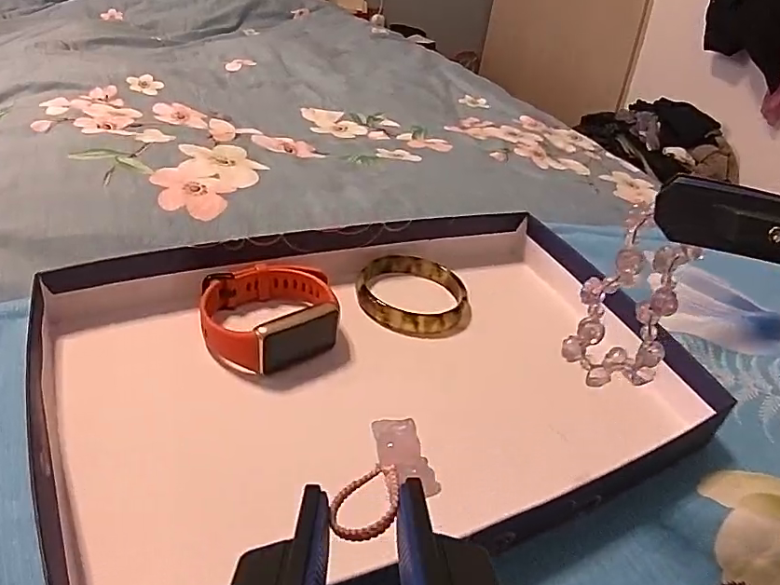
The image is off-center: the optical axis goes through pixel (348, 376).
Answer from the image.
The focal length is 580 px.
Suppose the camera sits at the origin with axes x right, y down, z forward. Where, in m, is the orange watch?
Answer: [-0.037, -0.009, 0.240]
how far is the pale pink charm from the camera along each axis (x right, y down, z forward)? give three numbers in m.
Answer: [0.011, 0.026, 0.138]
